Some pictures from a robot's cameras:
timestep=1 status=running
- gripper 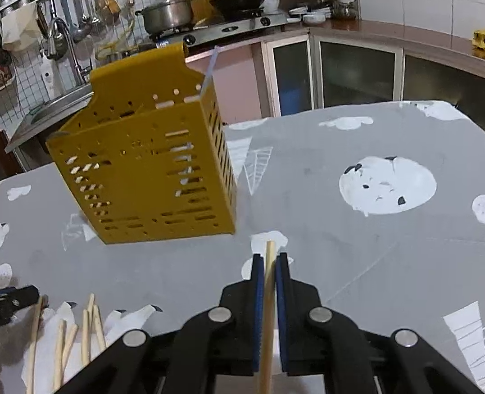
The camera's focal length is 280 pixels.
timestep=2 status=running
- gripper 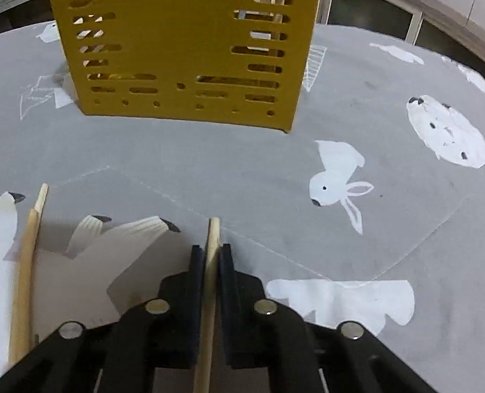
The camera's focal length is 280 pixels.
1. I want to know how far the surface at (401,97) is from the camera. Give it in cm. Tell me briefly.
Its depth is about 22.2 centimeters.
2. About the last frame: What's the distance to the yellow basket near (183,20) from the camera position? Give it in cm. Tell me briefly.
The depth is 12.5 centimeters.
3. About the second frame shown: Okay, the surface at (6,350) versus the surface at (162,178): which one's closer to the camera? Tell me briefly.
Pretty sure it's the surface at (6,350).
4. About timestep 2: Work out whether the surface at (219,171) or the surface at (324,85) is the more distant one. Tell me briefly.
That would be the surface at (324,85).
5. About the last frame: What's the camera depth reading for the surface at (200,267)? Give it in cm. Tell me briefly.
I'd estimate 10.6 centimeters.
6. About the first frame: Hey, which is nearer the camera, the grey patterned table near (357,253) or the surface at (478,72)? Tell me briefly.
Closer: the grey patterned table near (357,253)
